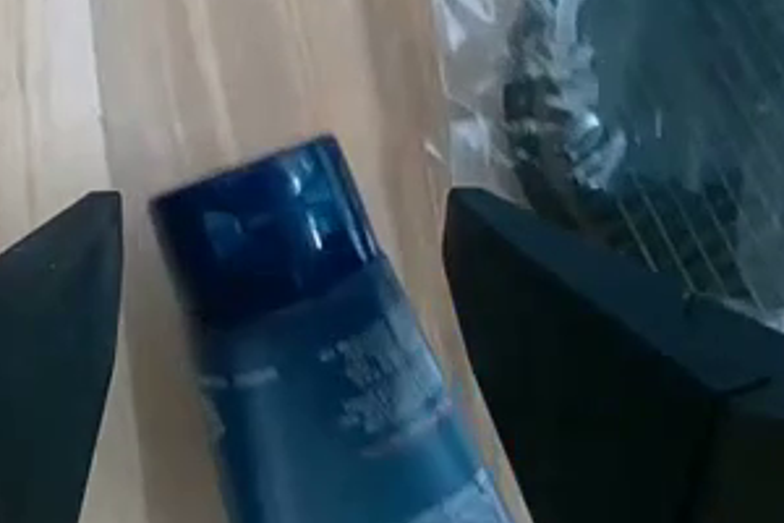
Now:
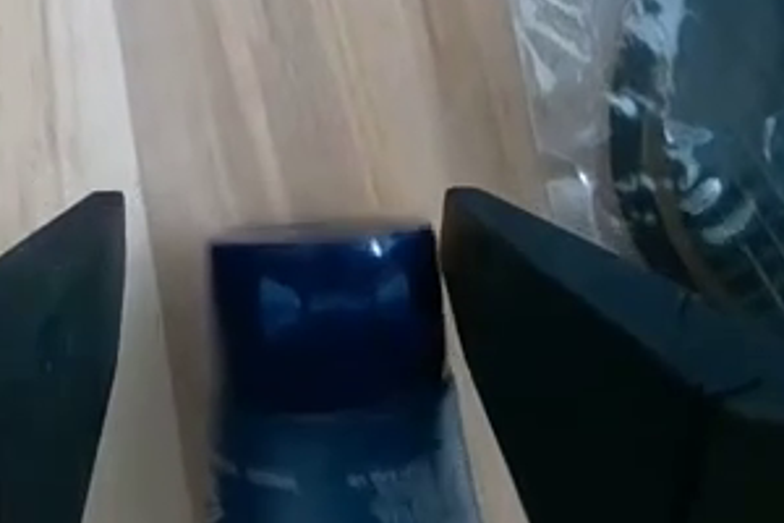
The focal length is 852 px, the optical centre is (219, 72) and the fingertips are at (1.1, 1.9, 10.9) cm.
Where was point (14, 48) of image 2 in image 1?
out of view
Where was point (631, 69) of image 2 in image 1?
[526, 28]
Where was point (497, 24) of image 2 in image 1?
out of view
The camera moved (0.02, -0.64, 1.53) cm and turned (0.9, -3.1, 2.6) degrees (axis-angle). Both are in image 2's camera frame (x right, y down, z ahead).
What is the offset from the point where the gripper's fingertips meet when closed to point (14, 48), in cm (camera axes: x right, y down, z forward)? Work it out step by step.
Match in image 1: out of view, so can't triangulate
Estimated depth ≈ 13.3 cm
Right of the camera = (x - centre x) · depth / focal length = (14 - 219) · 13.3 / 852 = -3.2 cm
Down from the camera = (y - centre y) · depth / focal length = (48 - 72) · 13.3 / 852 = -0.4 cm
From the fingertips = (right, down, depth) - fingertips = (-3.2, -0.4, 13.3) - (1.1, 1.9, 10.9) = (-4.3, -2.3, 2.4) cm
Between the fingers? no
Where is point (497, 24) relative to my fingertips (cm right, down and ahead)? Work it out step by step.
Match in image 1: out of view, so can't triangulate
Estimated depth ≈ 12.4 cm
Right of the camera = (x - centre x) · depth / focal length = (497 - 219) · 12.4 / 852 = 4.0 cm
Down from the camera = (y - centre y) · depth / focal length = (24 - 72) · 12.4 / 852 = -0.7 cm
From the fingertips = (right, down, depth) - fingertips = (4.0, -0.7, 12.4) - (1.1, 1.9, 10.9) = (2.9, -2.6, 1.5) cm
Between the fingers? no
